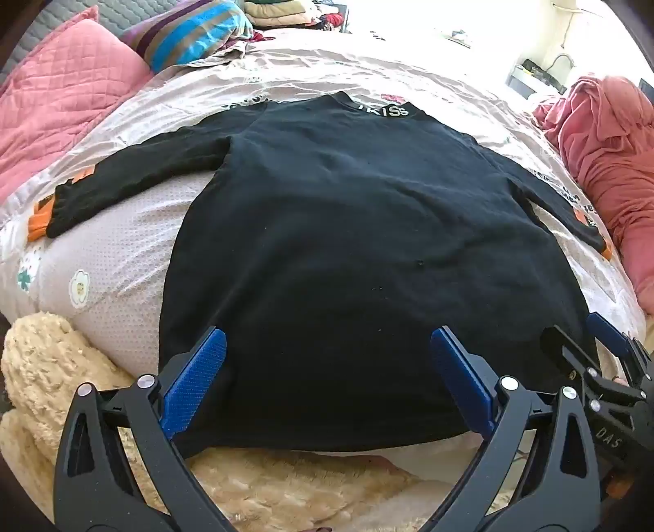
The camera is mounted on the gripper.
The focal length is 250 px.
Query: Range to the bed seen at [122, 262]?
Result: 16.5 centimetres
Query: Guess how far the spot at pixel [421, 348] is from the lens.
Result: 15.5 centimetres
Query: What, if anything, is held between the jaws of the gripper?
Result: Nothing is held.
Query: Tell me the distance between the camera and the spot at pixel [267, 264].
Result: 17.0 centimetres
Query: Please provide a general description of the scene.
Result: A black long-sleeved top with orange cuffs is spread out on a light patterned sheet. Pink bedding, a striped cushion and a stack of folded fabric lie around it, with a fluffy cream-coloured textile in the foreground. Black gripper arms with blue pads extend into view from the lower edge.
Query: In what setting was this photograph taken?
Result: On a bed, indoors
